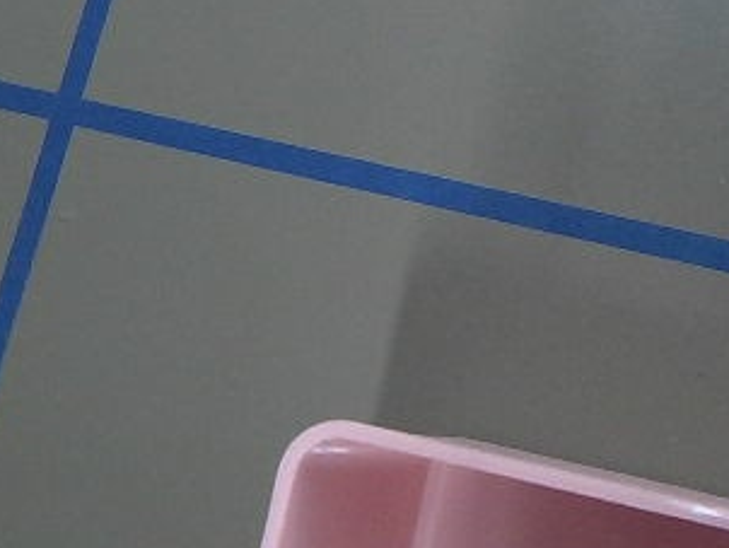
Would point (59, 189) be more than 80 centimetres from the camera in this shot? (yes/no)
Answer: No.
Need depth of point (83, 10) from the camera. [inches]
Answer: 16.7 inches.
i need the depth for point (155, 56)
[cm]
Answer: 41.4 centimetres.
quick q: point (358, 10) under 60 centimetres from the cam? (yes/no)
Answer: Yes.
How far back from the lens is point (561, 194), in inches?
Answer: 14.3 inches.
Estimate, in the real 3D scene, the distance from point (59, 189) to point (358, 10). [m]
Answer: 0.127 metres.
